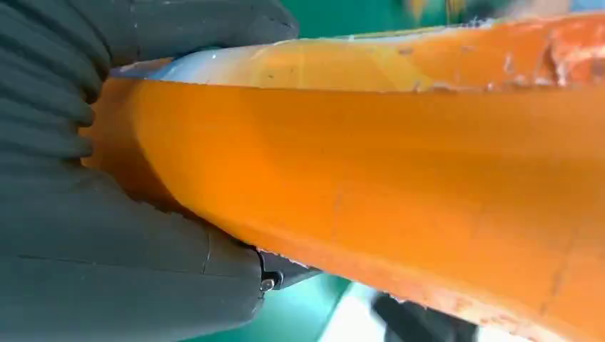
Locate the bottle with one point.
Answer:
(371, 185)

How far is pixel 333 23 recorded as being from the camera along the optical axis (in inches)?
15.34

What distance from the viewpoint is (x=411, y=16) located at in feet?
1.701
